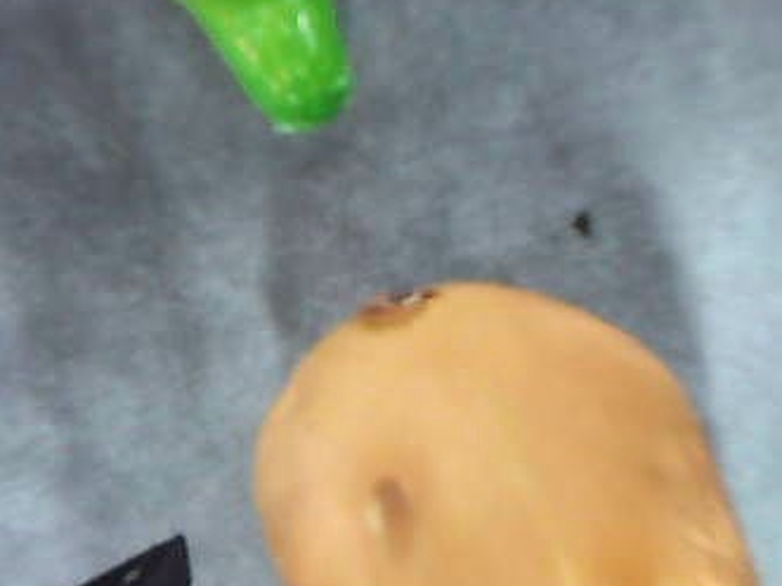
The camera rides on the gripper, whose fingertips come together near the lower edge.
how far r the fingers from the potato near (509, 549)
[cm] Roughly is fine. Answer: 2
